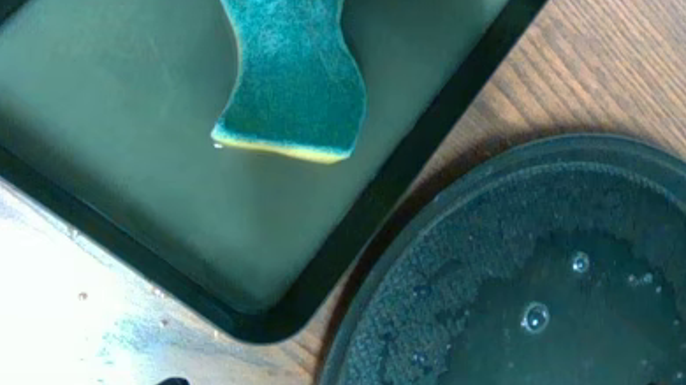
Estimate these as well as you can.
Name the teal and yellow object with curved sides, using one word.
Sponge

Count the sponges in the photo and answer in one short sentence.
There is one sponge.

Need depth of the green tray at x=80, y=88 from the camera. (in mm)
272 millimeters

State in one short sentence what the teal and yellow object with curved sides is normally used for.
It is normally used for scrubbing and cleaning dishes or surfaces.

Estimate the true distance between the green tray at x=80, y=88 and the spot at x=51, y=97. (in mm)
12 millimeters

